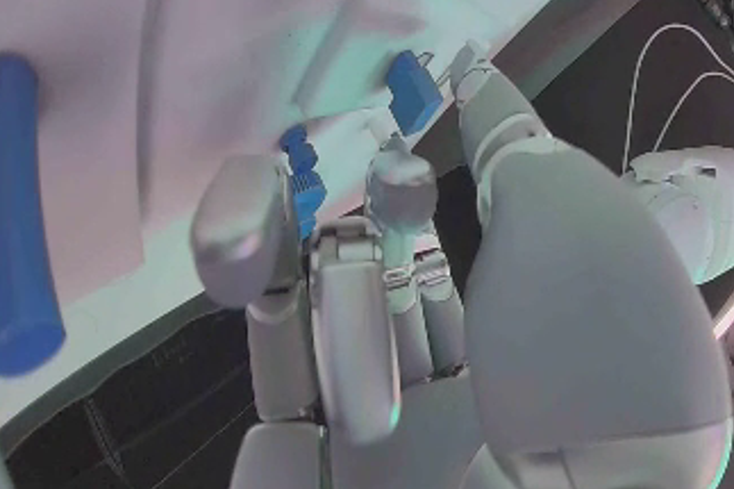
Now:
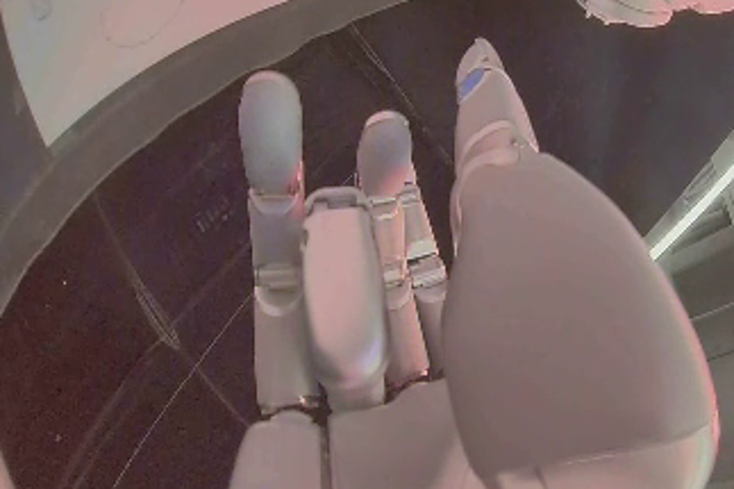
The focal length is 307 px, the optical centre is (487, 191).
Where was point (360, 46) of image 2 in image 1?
hidden
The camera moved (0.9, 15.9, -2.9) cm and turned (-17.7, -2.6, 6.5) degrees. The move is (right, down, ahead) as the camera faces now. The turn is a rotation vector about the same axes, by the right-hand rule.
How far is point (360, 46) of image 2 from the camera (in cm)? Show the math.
In image 1: hidden, so can't triangulate
Estimated depth ~ 88.0 cm
